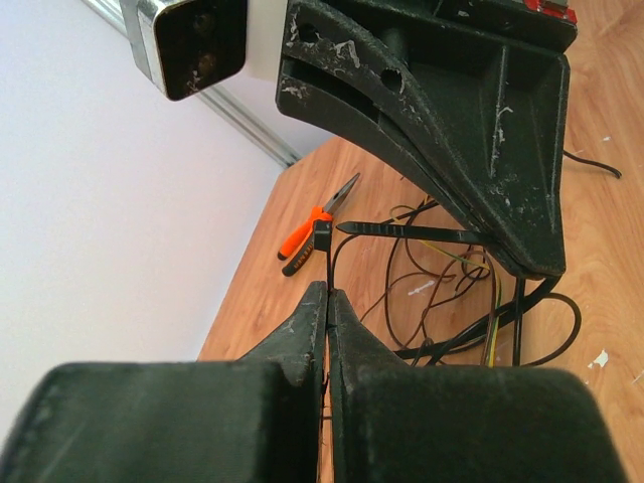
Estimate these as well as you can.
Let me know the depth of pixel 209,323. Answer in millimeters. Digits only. 641
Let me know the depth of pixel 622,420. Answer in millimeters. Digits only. 180
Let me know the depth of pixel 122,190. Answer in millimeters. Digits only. 613
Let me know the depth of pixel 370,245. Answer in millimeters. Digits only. 421
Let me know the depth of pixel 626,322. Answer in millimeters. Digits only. 201
